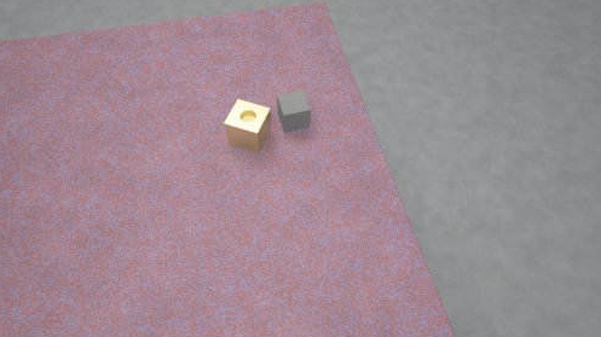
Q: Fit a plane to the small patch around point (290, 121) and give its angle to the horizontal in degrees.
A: 90
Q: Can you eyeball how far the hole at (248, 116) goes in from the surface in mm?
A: 14
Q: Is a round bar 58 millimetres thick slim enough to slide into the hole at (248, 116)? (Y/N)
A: N
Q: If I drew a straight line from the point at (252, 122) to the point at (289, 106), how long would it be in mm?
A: 77
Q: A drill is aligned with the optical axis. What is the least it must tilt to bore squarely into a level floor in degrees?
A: 34
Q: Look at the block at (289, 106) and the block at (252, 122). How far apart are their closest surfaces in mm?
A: 20
